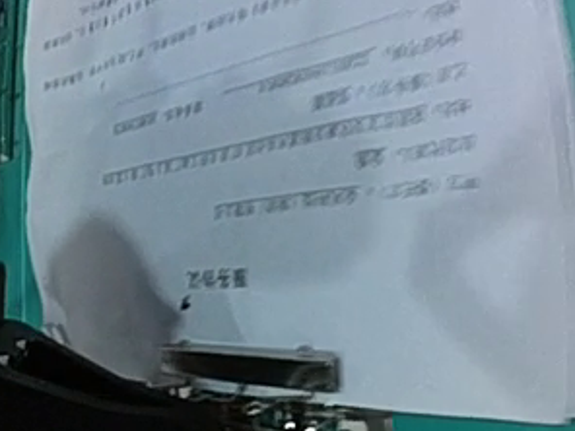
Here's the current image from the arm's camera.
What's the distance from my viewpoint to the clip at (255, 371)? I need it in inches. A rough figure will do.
8 inches
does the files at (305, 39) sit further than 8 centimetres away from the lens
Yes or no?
Yes
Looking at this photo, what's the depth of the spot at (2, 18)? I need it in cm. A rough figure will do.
32 centimetres
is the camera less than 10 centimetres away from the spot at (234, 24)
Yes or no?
No
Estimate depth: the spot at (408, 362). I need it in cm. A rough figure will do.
16 centimetres
